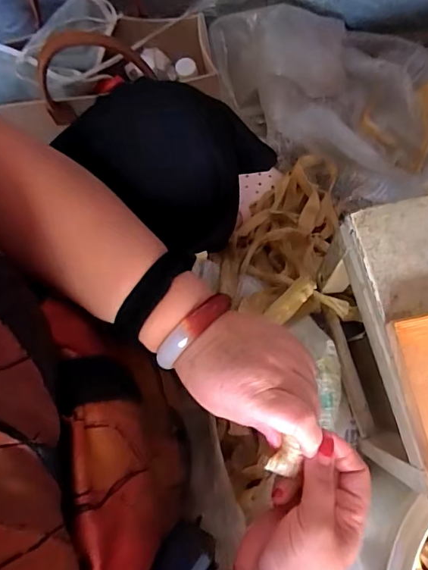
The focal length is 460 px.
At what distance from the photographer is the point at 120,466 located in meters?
0.312

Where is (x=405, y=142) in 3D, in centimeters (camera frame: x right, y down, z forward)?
(37.7, -27.4, 81.5)

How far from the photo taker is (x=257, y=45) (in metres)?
0.753

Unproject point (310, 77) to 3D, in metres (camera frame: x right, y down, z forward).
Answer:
(0.173, -0.348, 0.736)

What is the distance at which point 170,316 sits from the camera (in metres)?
0.337

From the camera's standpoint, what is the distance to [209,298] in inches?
13.57

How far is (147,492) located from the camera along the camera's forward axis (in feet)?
1.075

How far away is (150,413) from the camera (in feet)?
1.204

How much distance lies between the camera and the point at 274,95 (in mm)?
806

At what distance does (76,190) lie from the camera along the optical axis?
1.116 feet

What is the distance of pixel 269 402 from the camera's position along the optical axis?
29.5 centimetres
